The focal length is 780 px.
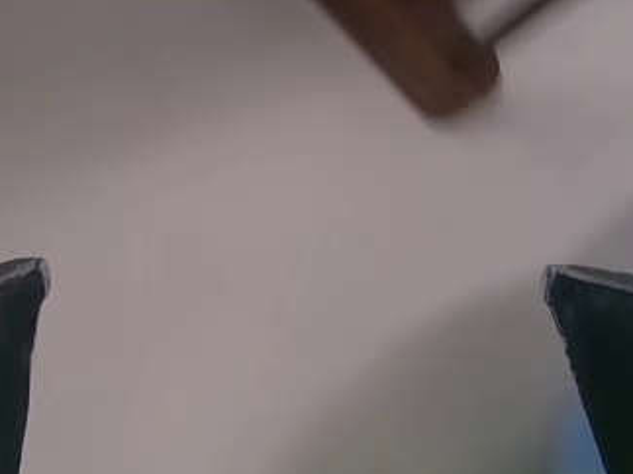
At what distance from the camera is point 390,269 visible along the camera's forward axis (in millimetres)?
248

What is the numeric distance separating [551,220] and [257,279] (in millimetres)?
105

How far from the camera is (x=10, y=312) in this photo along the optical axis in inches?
3.41

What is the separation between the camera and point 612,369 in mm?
94

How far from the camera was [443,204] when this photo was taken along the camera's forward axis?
258mm

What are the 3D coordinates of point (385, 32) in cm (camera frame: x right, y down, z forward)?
(2.1, -6.5, 24.5)

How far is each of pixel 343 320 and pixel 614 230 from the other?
10.6cm

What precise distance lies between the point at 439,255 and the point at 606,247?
63mm

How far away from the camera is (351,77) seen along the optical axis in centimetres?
25.4

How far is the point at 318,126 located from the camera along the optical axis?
0.812ft

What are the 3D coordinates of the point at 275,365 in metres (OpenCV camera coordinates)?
(-0.012, 0.038, 0.229)

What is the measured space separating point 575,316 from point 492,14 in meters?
0.19

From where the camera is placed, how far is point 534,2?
0.872 ft

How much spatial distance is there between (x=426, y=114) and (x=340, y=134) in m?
0.03

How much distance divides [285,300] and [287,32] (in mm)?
87

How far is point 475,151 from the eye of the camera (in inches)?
10.38

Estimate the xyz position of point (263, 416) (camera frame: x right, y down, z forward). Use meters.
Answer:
(-0.016, 0.052, 0.225)

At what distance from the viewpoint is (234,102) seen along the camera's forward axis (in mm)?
239
